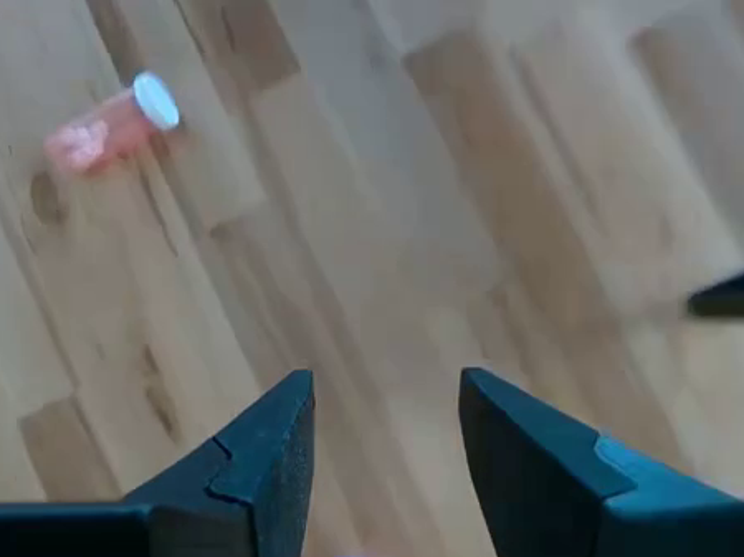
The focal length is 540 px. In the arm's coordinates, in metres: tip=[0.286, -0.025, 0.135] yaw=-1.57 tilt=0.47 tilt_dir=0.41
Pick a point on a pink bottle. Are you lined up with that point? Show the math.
Pink bottle: pixel (138, 114)
Going straight down, the gripper lands at: (428, 359)
Offset right in the image ≈ -0.137 m
Offset up in the image ≈ 0.116 m
Image right, in the arm's axes = (cos(yaw), sin(yaw)) = (cos(-1.57), sin(-1.57)) = (0.001, -1.000)
Image up, in the arm's axes = (-sin(yaw), cos(yaw)) = (1.000, 0.001)
Move = offset right · image right + offset up · image up = -0.137 · (0.001, -1.000) + 0.116 · (1.000, 0.001) = (0.116, 0.137) m
Target = tip + move = (0.286, -0.025) + (0.116, 0.137) = (0.402, 0.112) m
Length of the move = √(0.116² + 0.137²) = 0.180 m
Lined up (within 0.02 m)? 0.180 ≥ 0.02, so no
